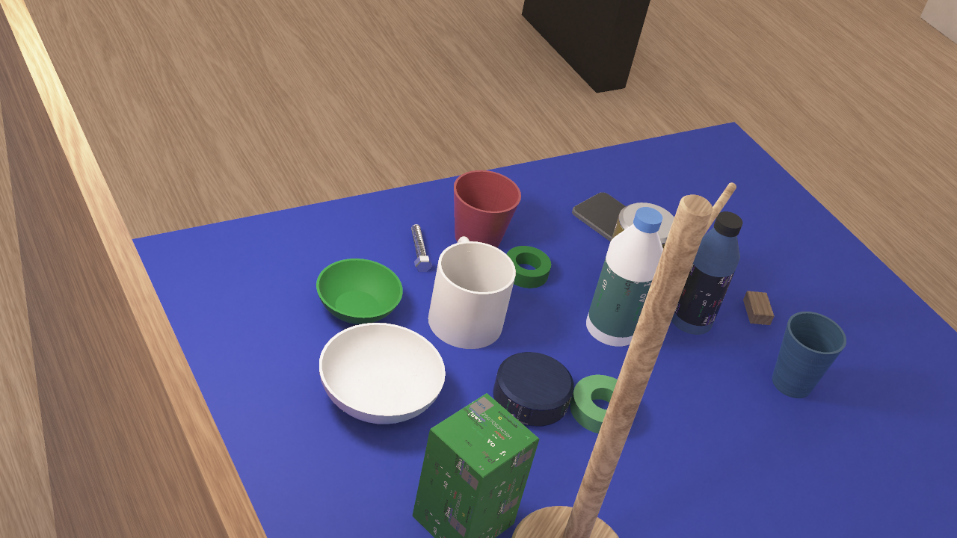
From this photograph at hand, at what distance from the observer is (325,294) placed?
1.346 metres

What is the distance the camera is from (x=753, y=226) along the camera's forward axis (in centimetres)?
160.2

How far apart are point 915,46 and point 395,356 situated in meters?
2.795

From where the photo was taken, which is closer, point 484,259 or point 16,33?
point 16,33

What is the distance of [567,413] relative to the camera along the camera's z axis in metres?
1.289

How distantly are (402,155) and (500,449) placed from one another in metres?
1.745

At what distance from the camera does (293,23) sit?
309.6 centimetres

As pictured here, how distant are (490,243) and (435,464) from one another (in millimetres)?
434

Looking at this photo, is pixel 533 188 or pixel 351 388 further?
pixel 533 188

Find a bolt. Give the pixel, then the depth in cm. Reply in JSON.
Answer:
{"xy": [420, 250], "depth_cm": 143.0}

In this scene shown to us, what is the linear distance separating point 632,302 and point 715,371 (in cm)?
13.8

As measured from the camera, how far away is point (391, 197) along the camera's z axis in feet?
4.992

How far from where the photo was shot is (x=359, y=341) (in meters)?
1.285

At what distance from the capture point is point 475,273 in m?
1.375

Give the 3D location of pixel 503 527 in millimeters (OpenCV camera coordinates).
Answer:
(25, 253, 1149)

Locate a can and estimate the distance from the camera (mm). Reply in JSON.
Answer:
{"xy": [534, 388], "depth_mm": 1261}

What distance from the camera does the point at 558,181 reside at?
5.269 ft

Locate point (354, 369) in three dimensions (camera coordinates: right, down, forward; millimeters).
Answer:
(-135, 110, 1279)

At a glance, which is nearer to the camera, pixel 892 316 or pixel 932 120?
pixel 892 316
